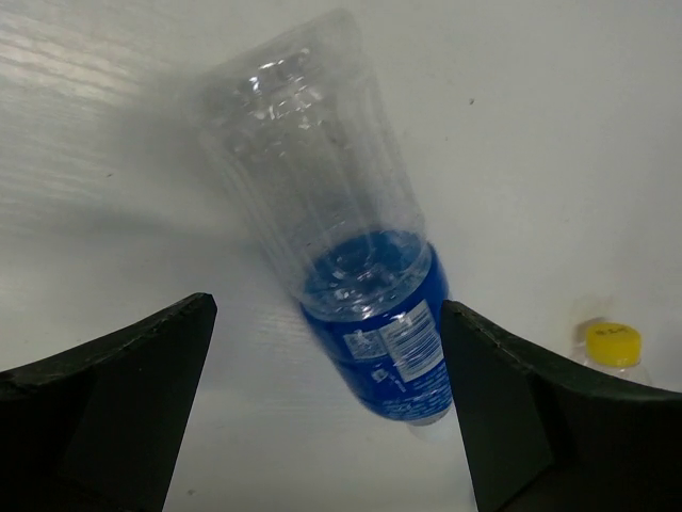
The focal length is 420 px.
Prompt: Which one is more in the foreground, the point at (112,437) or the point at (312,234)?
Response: That's the point at (112,437).

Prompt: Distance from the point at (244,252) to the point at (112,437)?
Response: Just about 0.110 m.

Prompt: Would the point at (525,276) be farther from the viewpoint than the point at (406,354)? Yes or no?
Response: Yes.

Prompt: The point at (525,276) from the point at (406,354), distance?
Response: Roughly 0.135 m.

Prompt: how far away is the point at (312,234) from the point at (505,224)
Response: It's about 0.120 m.

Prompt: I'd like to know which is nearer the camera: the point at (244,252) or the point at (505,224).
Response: That's the point at (244,252).

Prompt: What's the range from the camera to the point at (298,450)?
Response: 0.235 m.

